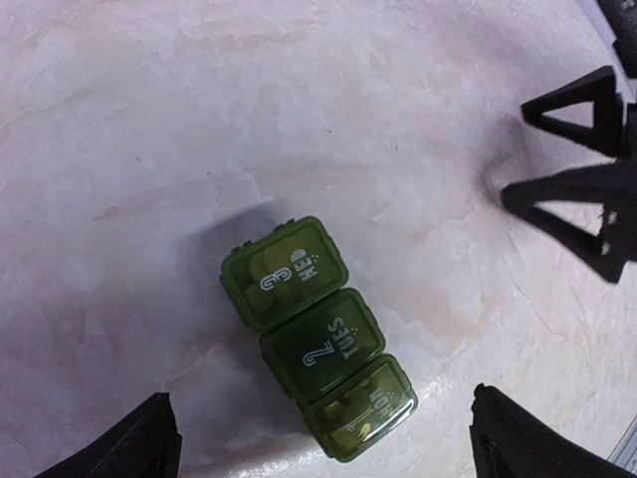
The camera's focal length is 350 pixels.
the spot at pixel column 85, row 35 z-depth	13.4cm.
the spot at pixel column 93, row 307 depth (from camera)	11.7cm.
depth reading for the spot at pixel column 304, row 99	16.6cm.
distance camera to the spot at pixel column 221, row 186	14.4cm.
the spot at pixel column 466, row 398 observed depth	16.0cm.
